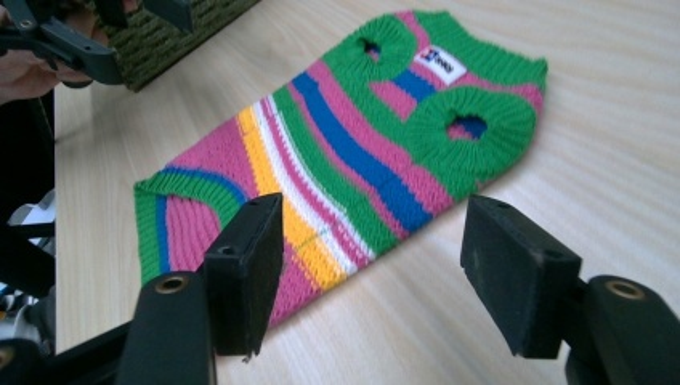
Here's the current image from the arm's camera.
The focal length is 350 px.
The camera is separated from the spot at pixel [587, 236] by 5.7in.
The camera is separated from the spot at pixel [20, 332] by 13.7in.
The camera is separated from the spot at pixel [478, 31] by 8.9in.
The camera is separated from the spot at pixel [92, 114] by 15.4in.
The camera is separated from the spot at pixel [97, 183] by 12.3in.
